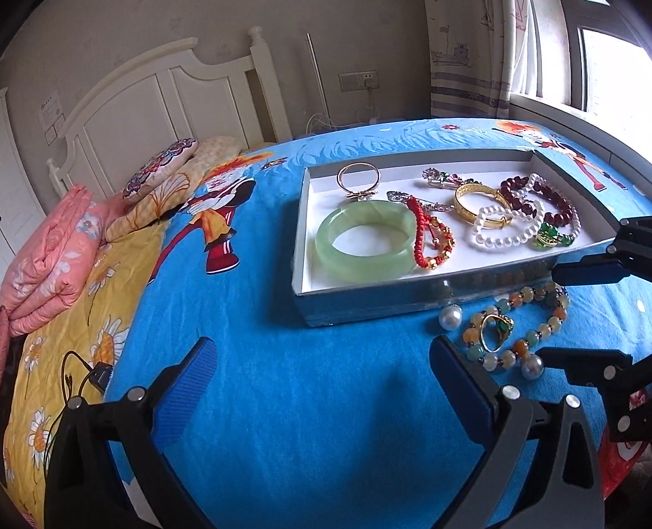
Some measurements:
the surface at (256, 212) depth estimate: 27.3 cm
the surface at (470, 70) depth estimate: 61.1 cm
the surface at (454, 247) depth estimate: 17.4 cm
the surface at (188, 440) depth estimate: 10.8 cm
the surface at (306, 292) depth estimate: 13.1 cm
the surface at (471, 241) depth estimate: 17.6 cm
